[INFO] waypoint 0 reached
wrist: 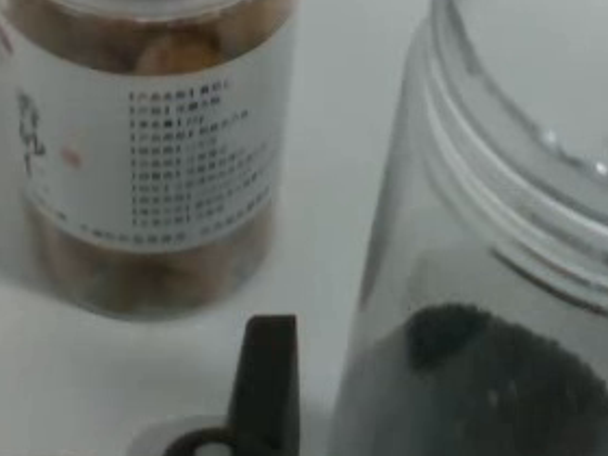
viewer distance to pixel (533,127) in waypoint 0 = 0.143 meters
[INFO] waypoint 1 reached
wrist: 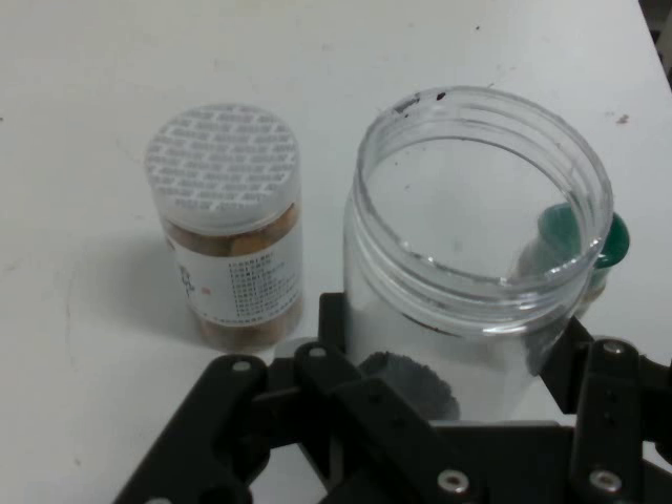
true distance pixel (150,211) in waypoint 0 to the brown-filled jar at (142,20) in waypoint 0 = 0.058 meters
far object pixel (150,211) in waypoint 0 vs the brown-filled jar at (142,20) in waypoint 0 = pixel (150,211) in waypoint 0
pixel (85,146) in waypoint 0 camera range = 0.277 meters
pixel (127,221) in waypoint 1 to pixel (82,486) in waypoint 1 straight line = 0.159 meters
